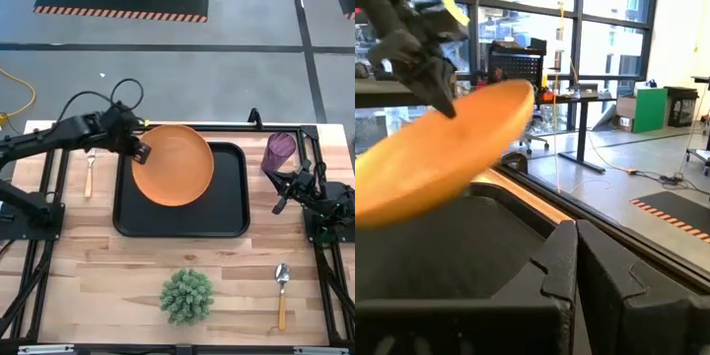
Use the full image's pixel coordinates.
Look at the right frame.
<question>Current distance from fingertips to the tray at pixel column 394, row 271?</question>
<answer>Approximately 346 millimetres</answer>
